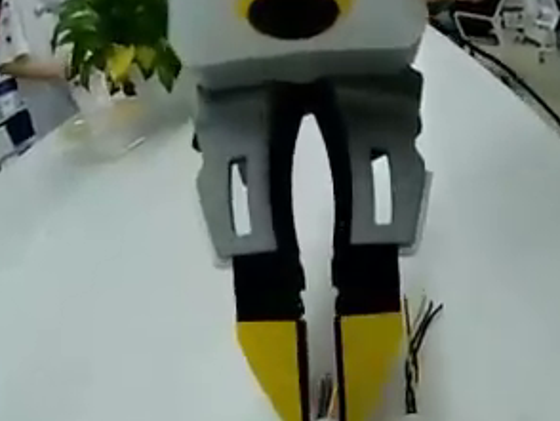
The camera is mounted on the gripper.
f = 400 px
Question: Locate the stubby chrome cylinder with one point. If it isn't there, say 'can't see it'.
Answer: can't see it

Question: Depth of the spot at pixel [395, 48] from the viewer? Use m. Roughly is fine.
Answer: 0.12

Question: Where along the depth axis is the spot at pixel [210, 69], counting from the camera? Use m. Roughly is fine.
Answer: 0.12

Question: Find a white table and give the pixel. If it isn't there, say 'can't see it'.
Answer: [10, 402]

